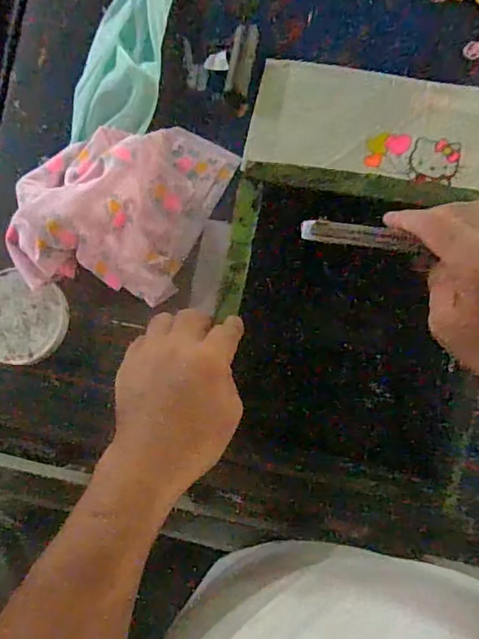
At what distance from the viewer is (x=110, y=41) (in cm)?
51.2

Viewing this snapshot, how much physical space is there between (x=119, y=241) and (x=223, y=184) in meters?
0.114

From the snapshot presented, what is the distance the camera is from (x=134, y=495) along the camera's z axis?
341 millimetres

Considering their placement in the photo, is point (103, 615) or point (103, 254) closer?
point (103, 615)

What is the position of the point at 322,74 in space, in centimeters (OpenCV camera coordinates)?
(7.5, -23.1, 52.3)

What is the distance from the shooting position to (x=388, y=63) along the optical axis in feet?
1.725

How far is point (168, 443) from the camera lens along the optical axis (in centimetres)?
34.7

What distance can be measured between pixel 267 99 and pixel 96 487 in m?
0.390

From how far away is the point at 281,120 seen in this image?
0.523 m

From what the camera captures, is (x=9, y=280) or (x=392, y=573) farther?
(x=9, y=280)

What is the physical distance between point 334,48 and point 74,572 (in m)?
0.516

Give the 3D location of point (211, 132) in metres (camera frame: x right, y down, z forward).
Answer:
(-0.030, -0.179, 0.516)

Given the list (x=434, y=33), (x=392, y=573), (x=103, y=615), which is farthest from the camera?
(x=434, y=33)

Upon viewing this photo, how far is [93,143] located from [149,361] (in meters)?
0.242

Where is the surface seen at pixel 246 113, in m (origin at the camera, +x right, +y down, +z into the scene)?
(0.003, -0.196, 0.516)

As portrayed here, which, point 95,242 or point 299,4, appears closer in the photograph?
point 95,242

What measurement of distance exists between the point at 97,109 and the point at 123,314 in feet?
0.651

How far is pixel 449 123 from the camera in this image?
20.19 inches

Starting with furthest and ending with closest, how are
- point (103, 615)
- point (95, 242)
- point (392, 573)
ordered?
point (95, 242) → point (392, 573) → point (103, 615)

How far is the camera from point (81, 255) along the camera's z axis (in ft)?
1.576

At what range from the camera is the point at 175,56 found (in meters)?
0.523

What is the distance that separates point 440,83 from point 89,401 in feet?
1.458

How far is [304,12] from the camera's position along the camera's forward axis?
53.5 cm
